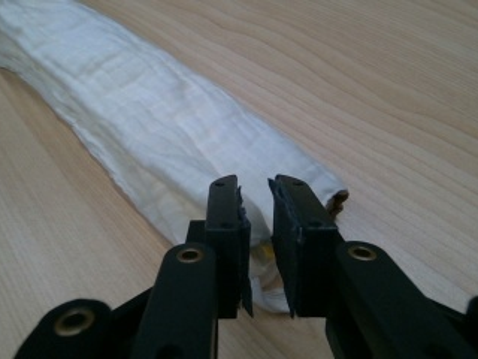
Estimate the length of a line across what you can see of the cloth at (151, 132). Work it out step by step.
Actual size ≈ 7.3 cm
Opposite edges: (115, 182), (196, 73)
Size in pixels = √((196 − 115)² + (182 − 73)²) = 136 px
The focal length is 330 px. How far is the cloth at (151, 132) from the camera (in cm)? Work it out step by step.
Distance = focal length × actual size ÷ size in pixels = 330 × 7.3 ÷ 136 = 17.7 cm
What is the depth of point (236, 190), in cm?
9.2
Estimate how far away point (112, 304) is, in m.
0.137
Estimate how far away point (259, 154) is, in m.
0.142
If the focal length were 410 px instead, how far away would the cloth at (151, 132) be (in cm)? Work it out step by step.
Distance = focal length × actual size ÷ size in pixels = 410 × 7.3 ÷ 136 = 22.0 cm
